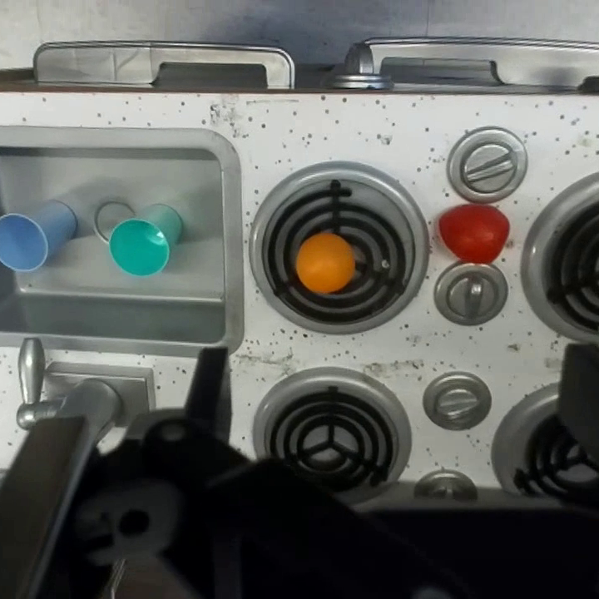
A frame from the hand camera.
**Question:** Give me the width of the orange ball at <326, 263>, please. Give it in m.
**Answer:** My estimate is 0.044 m.

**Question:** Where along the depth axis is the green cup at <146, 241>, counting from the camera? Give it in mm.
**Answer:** Roughly 496 mm from the viewpoint.

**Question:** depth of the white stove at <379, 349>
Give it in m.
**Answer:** Maybe 0.501 m.

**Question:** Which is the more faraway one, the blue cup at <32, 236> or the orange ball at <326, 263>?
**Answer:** The blue cup is the farther one.

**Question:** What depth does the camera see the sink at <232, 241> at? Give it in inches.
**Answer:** Close to 19.0 in.

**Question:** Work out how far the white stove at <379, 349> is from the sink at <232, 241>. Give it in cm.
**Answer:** About 14.8 cm apart.

